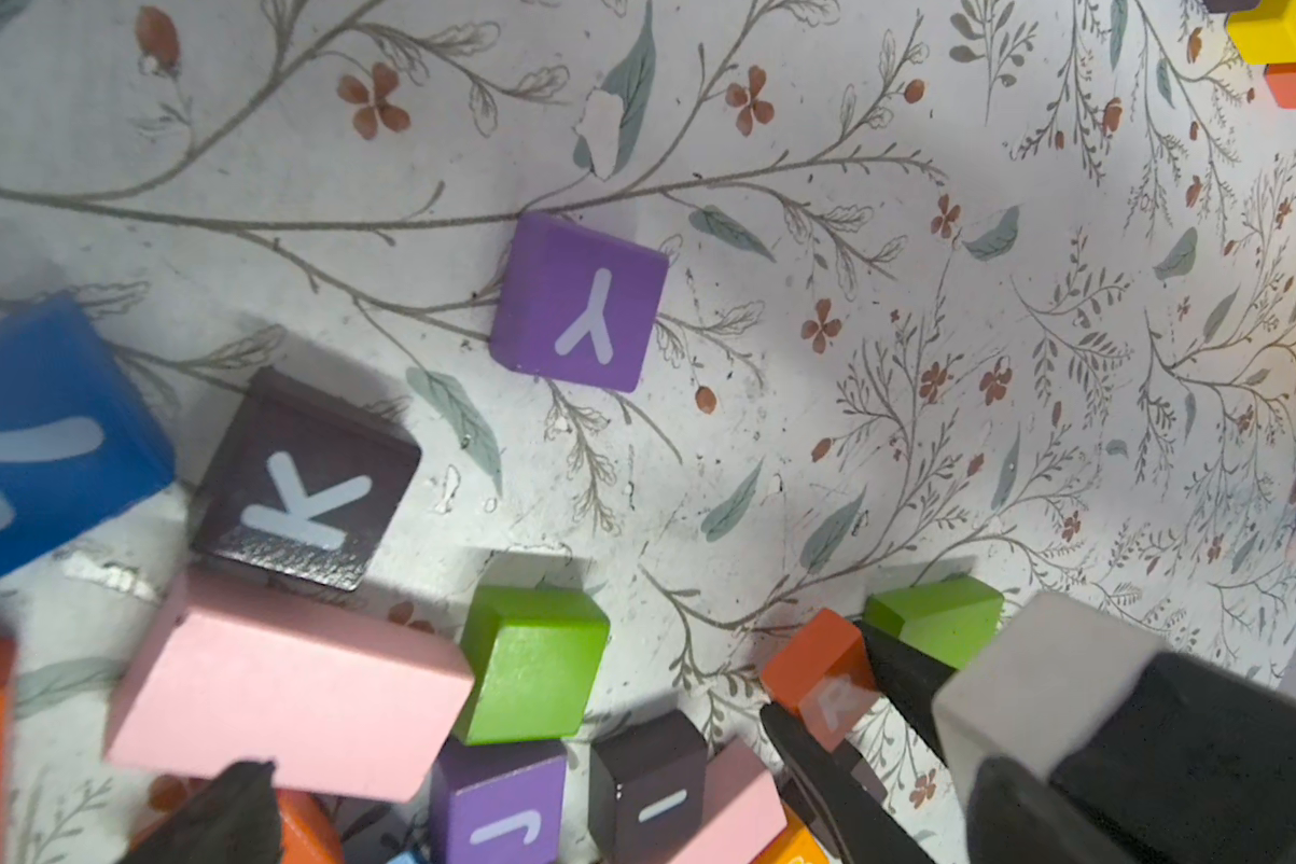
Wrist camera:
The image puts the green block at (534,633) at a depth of 6.3 inches.
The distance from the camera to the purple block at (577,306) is 5.7 inches.
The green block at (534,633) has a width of 1.2 inches.
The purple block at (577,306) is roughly 1.3 inches across.
